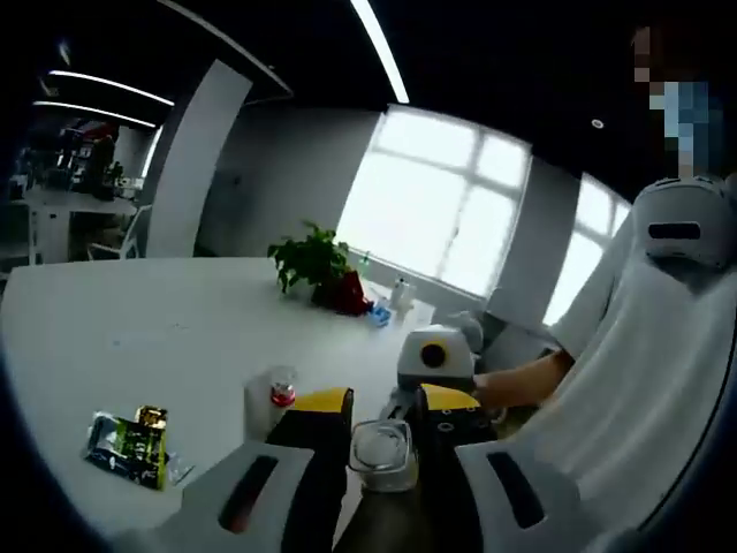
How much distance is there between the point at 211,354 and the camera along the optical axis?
0.488 meters

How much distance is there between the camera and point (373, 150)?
2.511 metres

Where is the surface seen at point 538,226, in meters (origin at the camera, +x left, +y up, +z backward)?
(-1.684, 0.514, -2.050)

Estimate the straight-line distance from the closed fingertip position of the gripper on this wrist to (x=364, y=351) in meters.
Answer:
0.745

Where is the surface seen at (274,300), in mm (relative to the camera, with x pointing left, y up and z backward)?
(426, -101, -989)

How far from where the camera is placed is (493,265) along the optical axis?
228.8cm

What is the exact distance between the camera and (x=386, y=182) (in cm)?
250.3

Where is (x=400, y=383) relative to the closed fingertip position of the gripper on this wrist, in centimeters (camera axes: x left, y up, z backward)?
(-3.0, -5.8, -10.8)

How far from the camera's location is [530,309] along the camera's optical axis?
2117mm

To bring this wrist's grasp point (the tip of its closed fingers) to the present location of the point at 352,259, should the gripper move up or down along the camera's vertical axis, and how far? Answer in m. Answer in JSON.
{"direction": "up", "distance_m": 0.229}

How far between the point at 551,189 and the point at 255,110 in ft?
13.730

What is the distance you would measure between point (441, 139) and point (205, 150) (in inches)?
106.83

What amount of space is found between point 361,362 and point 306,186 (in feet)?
8.080

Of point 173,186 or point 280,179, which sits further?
point 280,179

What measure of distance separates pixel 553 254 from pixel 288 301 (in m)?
2.467

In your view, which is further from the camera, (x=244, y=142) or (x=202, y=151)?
(x=244, y=142)

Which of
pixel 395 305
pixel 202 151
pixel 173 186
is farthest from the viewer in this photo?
pixel 202 151

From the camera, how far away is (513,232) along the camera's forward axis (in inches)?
84.27

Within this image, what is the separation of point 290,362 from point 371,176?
2347 mm

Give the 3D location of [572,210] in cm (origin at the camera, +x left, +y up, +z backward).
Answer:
(-215.2, 71.7, -191.2)

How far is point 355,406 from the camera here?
531mm

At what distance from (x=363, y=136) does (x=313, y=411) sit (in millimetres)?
2940

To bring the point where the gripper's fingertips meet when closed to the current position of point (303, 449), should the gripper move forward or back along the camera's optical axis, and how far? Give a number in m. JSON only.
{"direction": "back", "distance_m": 0.064}

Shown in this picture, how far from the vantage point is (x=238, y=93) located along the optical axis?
6.633 feet

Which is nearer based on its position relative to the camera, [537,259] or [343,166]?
[537,259]

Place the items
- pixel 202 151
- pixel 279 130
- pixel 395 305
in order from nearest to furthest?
pixel 395 305
pixel 202 151
pixel 279 130

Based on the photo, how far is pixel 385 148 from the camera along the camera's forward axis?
247.3cm
